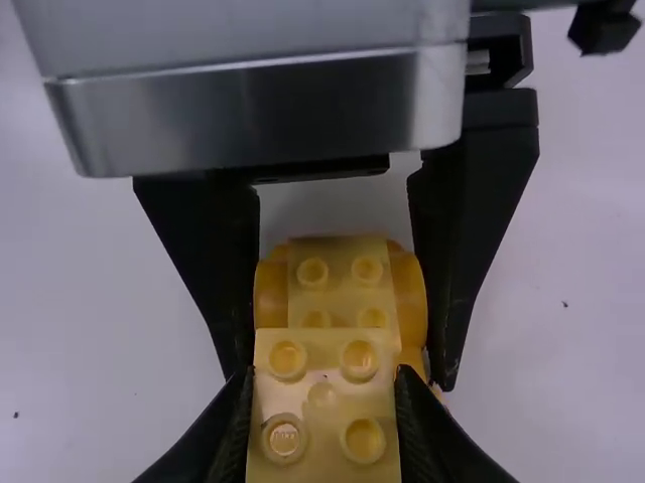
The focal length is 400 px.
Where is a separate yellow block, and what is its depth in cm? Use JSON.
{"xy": [333, 403], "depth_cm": 7.4}
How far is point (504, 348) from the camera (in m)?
0.147
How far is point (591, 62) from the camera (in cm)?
22.7
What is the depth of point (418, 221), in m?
0.130
